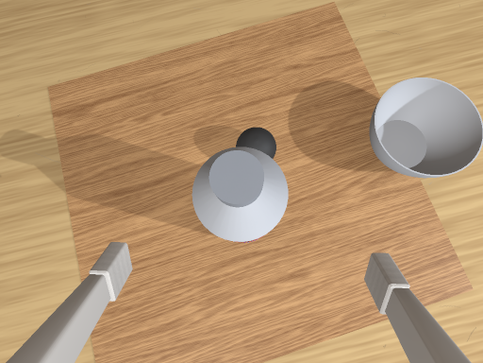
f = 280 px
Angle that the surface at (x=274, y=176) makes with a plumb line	35 degrees
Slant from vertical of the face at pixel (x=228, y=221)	35 degrees
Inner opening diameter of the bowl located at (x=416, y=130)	0.10 metres
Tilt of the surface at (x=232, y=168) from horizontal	0 degrees
